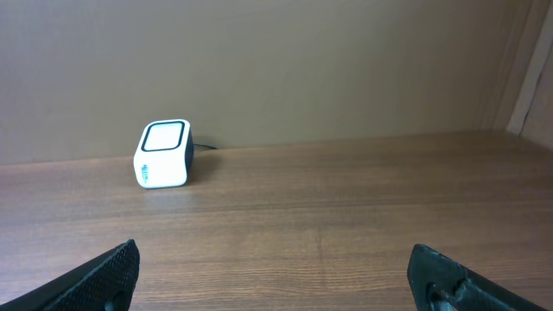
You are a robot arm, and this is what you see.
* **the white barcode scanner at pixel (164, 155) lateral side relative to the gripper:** left
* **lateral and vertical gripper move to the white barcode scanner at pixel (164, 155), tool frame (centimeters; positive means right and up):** [-19, -13]
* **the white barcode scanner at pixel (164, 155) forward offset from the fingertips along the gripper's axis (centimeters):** 37
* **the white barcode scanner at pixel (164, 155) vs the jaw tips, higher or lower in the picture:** higher
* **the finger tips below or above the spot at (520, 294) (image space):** above
